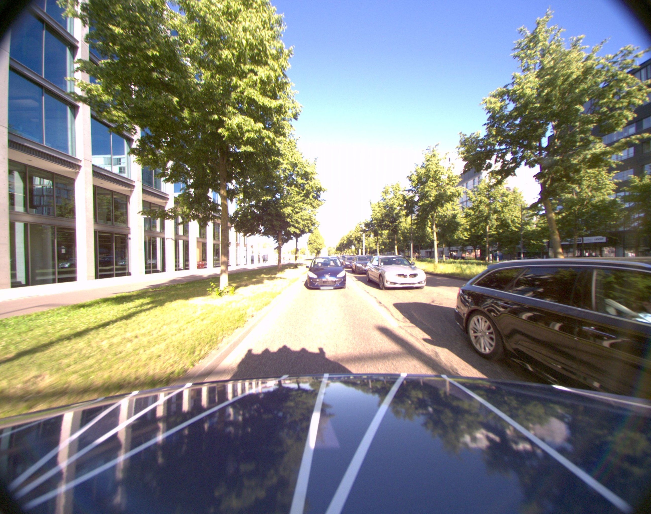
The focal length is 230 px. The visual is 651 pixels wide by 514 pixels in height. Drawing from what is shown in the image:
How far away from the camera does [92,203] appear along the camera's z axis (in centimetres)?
1404

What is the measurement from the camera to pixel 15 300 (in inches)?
342

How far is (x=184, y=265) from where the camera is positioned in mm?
28740

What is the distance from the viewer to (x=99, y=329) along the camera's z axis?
16.6 ft

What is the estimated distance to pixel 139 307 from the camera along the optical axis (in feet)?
23.5

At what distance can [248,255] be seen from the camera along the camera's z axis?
43.6 m

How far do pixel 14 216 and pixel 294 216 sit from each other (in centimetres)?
1508

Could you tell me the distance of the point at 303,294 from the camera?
997cm

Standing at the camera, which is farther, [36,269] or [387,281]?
[36,269]

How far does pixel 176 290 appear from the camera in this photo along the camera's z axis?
10632 millimetres

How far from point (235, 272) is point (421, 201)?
1827cm

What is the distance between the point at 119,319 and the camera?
583cm

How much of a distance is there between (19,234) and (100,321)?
15.4m

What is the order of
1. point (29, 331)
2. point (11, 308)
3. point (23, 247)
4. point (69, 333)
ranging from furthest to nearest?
1. point (23, 247)
2. point (11, 308)
3. point (29, 331)
4. point (69, 333)

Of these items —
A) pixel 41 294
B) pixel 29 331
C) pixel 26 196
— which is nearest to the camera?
pixel 29 331

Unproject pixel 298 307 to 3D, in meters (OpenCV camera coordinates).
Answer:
(-0.91, 1.54, 7.31)

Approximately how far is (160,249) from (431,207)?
2763cm

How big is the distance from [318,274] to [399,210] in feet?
63.5

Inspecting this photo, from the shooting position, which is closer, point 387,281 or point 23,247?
point 387,281

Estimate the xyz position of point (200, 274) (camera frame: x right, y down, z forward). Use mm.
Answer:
(-10924, 1308, 19735)

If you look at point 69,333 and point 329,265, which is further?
point 329,265

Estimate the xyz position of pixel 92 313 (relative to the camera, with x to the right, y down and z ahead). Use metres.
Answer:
(-6.87, 1.57, 6.69)

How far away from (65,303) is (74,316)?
285 centimetres
